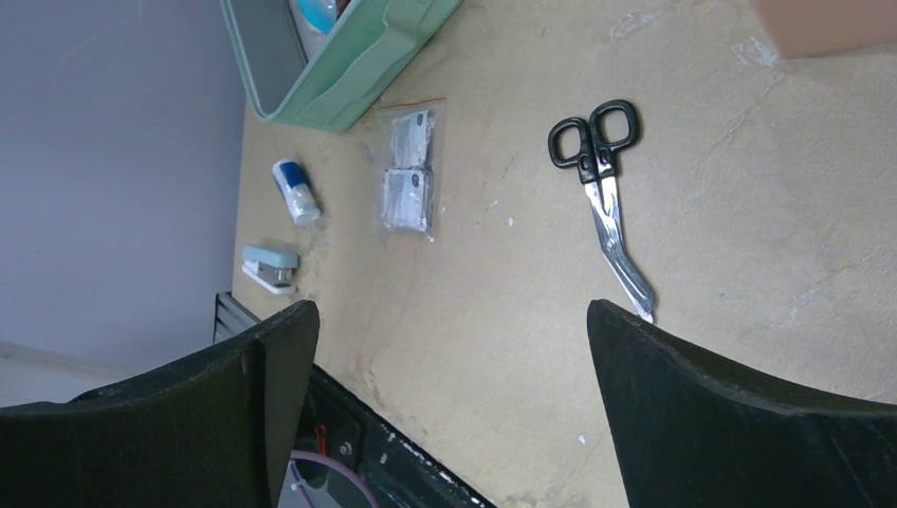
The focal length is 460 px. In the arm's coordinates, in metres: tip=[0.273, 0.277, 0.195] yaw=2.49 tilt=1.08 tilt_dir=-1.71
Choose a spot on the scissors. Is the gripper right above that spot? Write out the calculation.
Scissors: at (592, 161)
Where the gripper would land: (656, 281)
Gap right in the picture ≈ -0.038 m
Gap up in the picture ≈ 0.078 m
Picture right, in the arm's axes = (cos(yaw), sin(yaw)) = (cos(2.49), sin(2.49)) = (-0.795, 0.606)
Picture up, in the arm's axes = (-sin(yaw), cos(yaw)) = (-0.606, -0.795)
Move = gap right × picture right + gap up × picture up = -0.038 × (-0.795, 0.606) + 0.078 × (-0.606, -0.795) = (-0.017, -0.085) m
Target = tip + move = (0.273, 0.277) + (-0.017, -0.085) = (0.256, 0.192) m
Distance to move = √((-0.017)² + (-0.085)²) = 0.087 m
Lined up (within 0.02 m)? 0.087 ≥ 0.02, so no
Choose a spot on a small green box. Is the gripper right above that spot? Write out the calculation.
Small green box: at (315, 95)
Where the gripper would land: (656, 281)
Gap right in the picture ≈ -0.270 m
Gap up in the picture ≈ 0.158 m
Picture right, in the arm's axes = (cos(yaw), sin(yaw)) = (cos(2.49), sin(2.49)) = (-0.795, 0.606)
Picture up, in the arm's axes = (-sin(yaw), cos(yaw)) = (-0.606, -0.795)
Move = gap right × picture right + gap up × picture up = -0.270 × (-0.795, 0.606) + 0.158 × (-0.606, -0.795) = (0.119, -0.289) m
Target = tip + move = (0.273, 0.277) + (0.119, -0.289) = (0.392, -0.012) m
Distance to move = √(0.119² + (-0.289)²) = 0.313 m
Lined up (within 0.02 m)? 0.313 ≥ 0.02, so no
